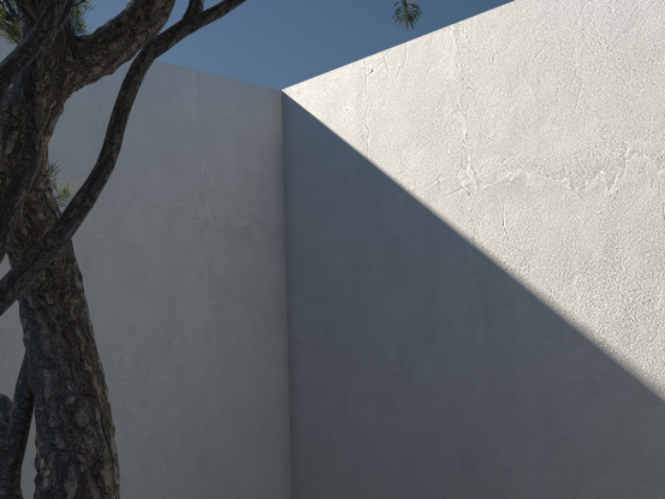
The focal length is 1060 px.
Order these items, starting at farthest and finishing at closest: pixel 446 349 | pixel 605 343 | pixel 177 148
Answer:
pixel 177 148
pixel 446 349
pixel 605 343

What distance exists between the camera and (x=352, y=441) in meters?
5.59

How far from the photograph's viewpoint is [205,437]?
551cm

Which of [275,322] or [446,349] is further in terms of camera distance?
[275,322]

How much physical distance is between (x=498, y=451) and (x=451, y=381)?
0.42m

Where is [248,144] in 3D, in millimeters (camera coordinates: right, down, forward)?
(-471, -579, 6009)

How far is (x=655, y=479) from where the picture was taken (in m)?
4.38

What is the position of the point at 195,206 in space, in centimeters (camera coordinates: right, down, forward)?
(-73, -23, 568)

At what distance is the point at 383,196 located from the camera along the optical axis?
18.4ft

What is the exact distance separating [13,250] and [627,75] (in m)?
3.47

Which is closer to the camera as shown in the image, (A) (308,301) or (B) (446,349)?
(B) (446,349)

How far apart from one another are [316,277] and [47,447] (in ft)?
13.9

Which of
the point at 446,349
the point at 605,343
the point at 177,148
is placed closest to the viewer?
the point at 605,343

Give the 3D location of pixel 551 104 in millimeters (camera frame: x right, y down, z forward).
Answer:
(956, -631, 4931)

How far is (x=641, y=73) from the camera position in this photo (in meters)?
4.64

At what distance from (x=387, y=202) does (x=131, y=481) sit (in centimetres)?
193

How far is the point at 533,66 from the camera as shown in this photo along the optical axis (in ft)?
16.5

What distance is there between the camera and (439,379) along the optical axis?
522 centimetres

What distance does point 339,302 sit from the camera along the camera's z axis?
18.9 feet

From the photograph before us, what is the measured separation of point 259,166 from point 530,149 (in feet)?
5.50

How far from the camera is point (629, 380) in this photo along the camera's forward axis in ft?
14.8

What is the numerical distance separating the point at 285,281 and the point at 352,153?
0.83 m

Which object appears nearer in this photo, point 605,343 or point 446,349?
point 605,343
